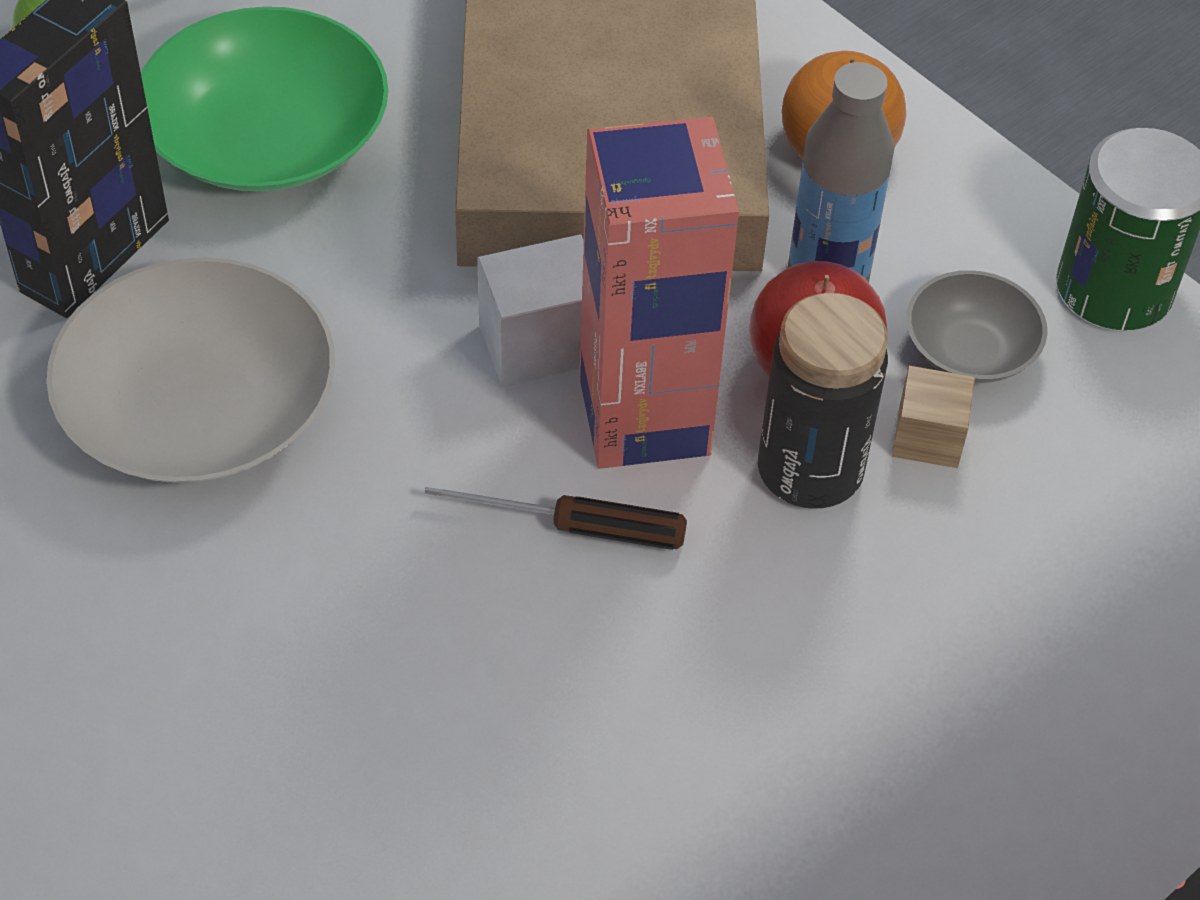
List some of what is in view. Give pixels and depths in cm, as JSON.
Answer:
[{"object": "bowl", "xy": [976, 325], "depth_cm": 136.6}, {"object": "box", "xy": [74, 151], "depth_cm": 127.9}]

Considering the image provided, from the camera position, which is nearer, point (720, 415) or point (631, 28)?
point (720, 415)

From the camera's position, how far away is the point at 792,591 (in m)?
1.252

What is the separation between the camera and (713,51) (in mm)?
1434

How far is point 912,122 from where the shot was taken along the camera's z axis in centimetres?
147.5

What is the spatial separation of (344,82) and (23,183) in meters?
0.270

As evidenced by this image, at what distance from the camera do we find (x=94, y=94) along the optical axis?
1.270 metres

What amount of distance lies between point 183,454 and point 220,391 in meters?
0.050

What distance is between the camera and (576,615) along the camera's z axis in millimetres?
1238

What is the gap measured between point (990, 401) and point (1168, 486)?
0.381ft

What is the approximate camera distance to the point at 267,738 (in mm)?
1187

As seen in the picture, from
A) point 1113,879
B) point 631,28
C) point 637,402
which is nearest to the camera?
point 1113,879

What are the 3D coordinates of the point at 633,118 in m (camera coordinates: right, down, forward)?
(0.021, -0.209, 1.396)

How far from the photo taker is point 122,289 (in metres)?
1.331

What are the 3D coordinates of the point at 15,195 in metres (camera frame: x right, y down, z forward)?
(-0.338, -0.147, 1.279)

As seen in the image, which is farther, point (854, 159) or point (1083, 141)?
point (1083, 141)

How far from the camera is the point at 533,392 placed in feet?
4.367

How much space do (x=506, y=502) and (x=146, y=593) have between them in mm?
208
